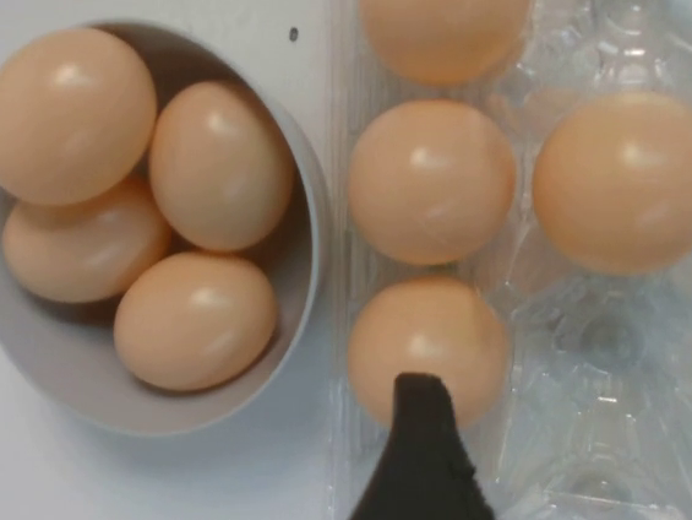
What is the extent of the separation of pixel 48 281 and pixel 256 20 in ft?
0.371

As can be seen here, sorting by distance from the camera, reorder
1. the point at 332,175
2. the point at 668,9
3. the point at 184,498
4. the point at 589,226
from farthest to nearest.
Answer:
the point at 184,498
the point at 332,175
the point at 668,9
the point at 589,226

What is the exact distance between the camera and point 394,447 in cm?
8.8

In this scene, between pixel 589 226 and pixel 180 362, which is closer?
pixel 589 226

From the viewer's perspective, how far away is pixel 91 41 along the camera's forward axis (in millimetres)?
206

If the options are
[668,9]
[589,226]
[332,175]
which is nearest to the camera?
[589,226]

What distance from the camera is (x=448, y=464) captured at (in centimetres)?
8.4

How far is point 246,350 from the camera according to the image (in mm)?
231

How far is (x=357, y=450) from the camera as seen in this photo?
0.272 meters

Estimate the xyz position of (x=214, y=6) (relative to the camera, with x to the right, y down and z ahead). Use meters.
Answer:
(-0.046, -0.089, 0.266)

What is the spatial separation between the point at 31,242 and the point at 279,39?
107mm

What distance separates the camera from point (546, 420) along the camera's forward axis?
0.244 metres

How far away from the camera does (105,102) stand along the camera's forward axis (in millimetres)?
205

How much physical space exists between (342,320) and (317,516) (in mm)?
78

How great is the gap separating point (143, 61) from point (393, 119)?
78 millimetres

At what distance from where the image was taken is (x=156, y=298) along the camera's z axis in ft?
0.759

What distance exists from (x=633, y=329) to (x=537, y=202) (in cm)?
6.5

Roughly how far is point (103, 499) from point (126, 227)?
0.141 m

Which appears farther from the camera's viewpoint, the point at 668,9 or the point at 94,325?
the point at 94,325

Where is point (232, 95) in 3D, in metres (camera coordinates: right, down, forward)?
(-0.033, -0.048, 0.215)

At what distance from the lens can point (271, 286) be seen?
0.248 metres

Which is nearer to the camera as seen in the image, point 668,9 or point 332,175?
point 668,9

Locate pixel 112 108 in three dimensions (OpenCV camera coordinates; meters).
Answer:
(-0.065, -0.042, 0.207)
